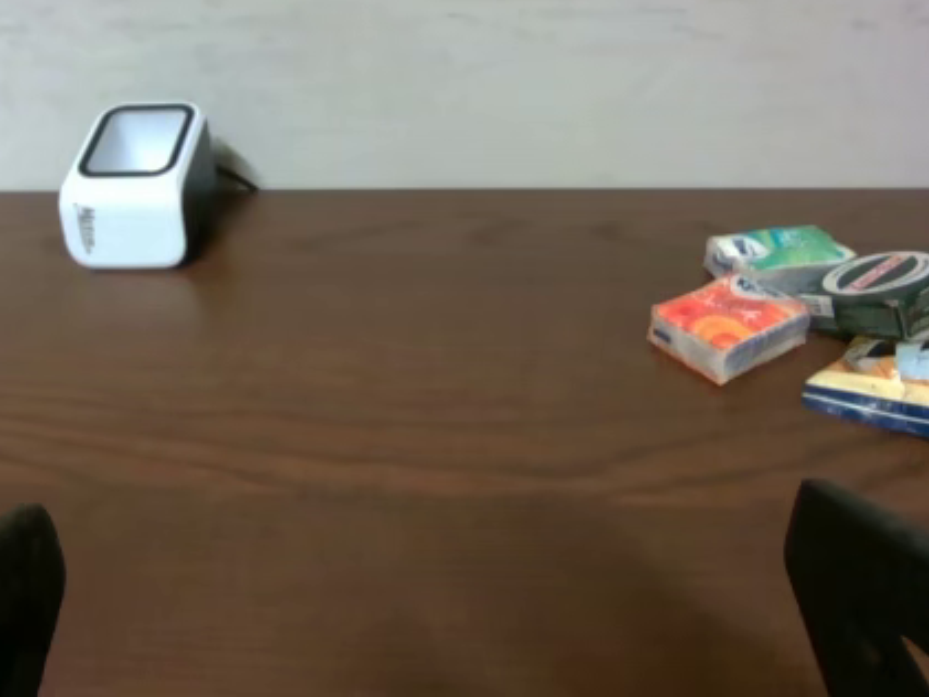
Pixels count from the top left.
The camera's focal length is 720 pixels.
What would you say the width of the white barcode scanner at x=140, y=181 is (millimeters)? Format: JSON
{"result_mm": 107}
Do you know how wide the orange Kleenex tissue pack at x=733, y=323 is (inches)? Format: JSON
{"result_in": 3.0}
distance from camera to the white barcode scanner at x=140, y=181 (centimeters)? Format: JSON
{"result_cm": 48.5}
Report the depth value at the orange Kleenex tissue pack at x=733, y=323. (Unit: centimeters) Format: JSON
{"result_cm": 38.0}
